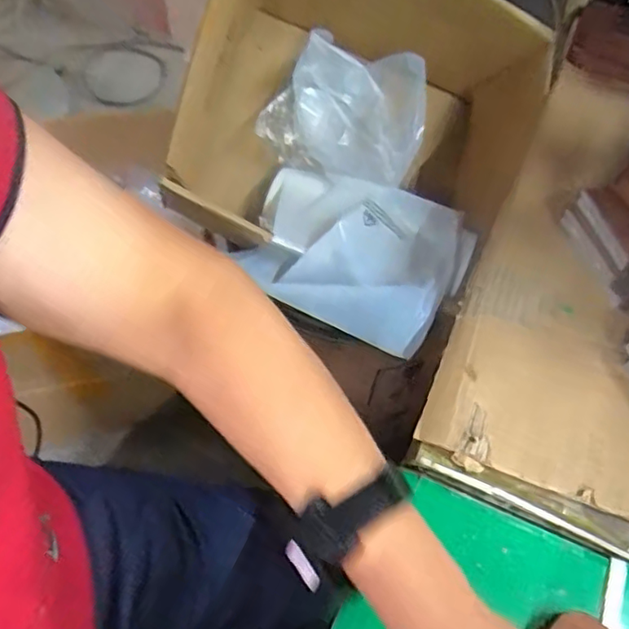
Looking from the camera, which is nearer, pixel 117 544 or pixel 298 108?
pixel 117 544

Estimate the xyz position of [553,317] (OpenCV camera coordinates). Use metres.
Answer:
(0.202, 0.002, 0.477)

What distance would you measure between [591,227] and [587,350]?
0.117 meters

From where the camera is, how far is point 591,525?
0.390m

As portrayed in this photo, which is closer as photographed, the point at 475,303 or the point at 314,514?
the point at 314,514

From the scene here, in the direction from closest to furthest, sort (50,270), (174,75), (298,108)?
(50,270) < (298,108) < (174,75)

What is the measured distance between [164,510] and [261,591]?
10.7cm

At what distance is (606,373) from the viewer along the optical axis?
0.447m

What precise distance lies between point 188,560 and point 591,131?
63.4 centimetres

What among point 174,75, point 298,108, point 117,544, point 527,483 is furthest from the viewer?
point 174,75

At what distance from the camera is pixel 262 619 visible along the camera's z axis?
0.488 m

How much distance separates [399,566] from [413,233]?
0.455m

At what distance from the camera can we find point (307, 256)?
23.13 inches

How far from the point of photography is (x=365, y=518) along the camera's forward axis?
29.0cm

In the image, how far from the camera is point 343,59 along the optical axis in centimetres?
68.2

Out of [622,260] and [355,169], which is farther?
[355,169]

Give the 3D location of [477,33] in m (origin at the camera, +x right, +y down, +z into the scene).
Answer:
(0.196, -0.339, 0.681)

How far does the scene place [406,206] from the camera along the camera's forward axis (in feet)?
2.279

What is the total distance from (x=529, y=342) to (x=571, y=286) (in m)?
0.067

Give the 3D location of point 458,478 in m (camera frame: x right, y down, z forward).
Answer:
(0.103, 0.118, 0.405)

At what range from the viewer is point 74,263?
0.279 metres

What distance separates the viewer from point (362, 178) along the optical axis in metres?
0.705

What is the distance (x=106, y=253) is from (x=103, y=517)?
0.906 feet
